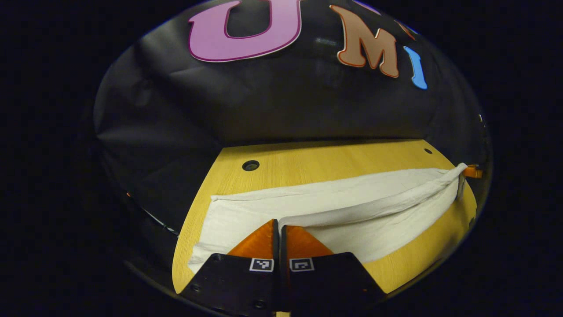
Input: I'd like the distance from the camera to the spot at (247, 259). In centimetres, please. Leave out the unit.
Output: 6.3
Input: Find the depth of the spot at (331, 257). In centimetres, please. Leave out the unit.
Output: 6.2
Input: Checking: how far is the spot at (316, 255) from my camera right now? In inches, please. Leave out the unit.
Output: 2.8
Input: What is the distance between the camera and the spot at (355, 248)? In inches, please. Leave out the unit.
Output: 6.0
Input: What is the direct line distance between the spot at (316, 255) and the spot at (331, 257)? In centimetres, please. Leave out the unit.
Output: 1.2
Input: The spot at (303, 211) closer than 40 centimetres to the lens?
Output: Yes.
